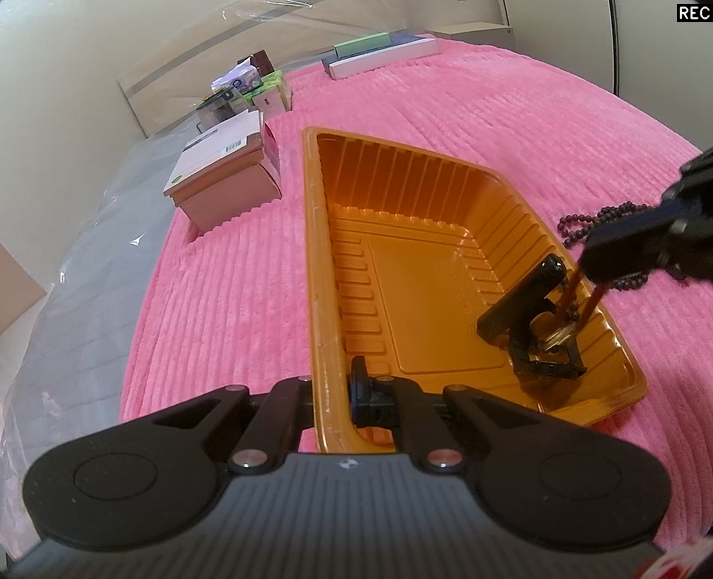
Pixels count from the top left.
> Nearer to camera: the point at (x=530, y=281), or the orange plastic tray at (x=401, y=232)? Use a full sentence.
Between the point at (x=530, y=281) and the orange plastic tray at (x=401, y=232), the one that comes first in depth is the point at (x=530, y=281).
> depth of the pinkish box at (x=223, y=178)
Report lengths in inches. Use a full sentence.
The camera's distance to the pinkish box at (x=223, y=178) comes out to 17.2 inches.
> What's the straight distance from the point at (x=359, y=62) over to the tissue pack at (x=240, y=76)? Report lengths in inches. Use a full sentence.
The actual distance between the point at (x=359, y=62) and the tissue pack at (x=240, y=76) is close to 14.2 inches.
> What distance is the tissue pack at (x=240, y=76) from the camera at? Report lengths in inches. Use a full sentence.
Looking through the camera, the tissue pack at (x=240, y=76) is about 28.3 inches away.
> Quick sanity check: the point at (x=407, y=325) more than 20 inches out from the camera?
Nope.
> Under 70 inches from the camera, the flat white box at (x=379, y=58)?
Yep.
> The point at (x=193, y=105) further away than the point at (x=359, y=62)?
Yep.
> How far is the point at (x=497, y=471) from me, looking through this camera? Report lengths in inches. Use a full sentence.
The point at (x=497, y=471) lies at roughly 2.1 inches from the camera.
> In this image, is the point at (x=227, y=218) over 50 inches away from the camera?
Nope.
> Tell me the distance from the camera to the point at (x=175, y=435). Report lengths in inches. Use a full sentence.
Seen from the camera, the point at (x=175, y=435) lies at a depth of 2.4 inches.
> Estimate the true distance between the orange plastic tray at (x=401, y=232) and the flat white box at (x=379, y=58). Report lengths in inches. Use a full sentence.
The distance of the orange plastic tray at (x=401, y=232) from the flat white box at (x=379, y=58) is about 33.2 inches.
